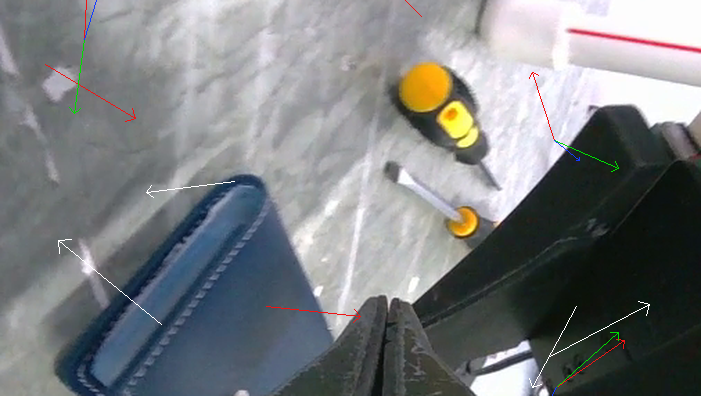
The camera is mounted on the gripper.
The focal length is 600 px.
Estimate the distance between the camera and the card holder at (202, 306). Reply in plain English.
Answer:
That's 17.2 centimetres.
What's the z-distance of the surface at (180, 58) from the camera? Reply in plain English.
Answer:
It's roughly 16.2 centimetres from the lens.
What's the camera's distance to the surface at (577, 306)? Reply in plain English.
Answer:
Its depth is about 17.4 centimetres.
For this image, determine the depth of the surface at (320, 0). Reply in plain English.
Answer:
20.3 centimetres, roughly.
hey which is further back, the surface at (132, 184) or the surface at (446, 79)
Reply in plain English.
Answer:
The more distant is the surface at (446, 79).
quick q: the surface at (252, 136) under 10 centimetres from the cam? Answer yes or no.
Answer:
no
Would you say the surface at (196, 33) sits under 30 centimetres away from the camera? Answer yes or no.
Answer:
yes
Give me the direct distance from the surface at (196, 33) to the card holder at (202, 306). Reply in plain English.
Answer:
~7.4 centimetres
